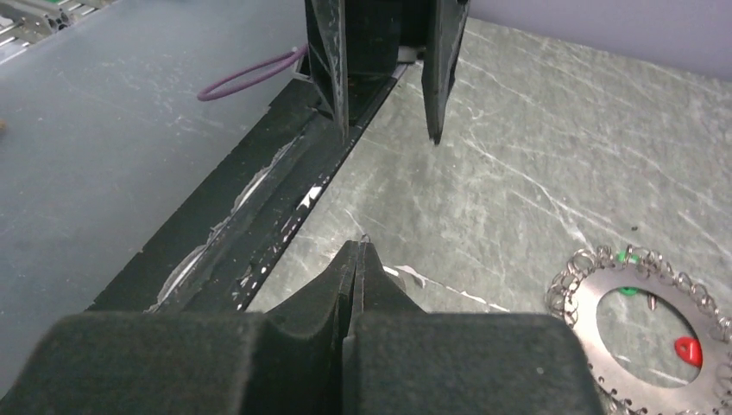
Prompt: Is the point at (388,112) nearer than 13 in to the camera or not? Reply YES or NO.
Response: NO

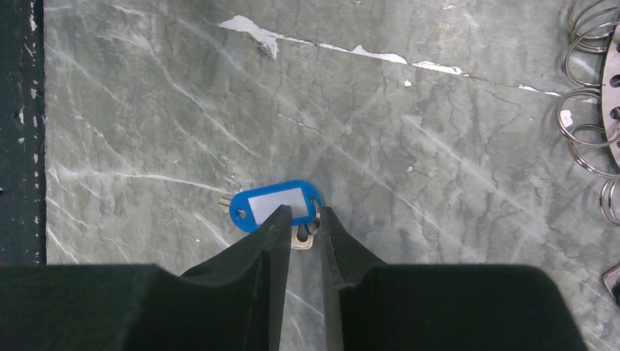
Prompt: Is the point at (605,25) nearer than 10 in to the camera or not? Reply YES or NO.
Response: YES

